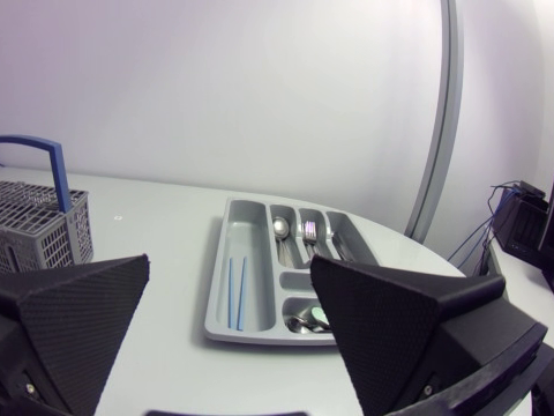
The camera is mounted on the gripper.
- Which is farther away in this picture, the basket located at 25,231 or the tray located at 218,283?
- The tray.
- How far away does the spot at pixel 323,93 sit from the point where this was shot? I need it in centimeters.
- Around 73.0 centimeters.
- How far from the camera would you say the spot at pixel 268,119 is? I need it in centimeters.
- Around 73.8 centimeters.
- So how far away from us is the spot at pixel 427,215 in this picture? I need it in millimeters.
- Around 653 millimeters.
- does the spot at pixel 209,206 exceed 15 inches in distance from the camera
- Yes.
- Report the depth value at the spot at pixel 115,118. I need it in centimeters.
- Around 65.4 centimeters.
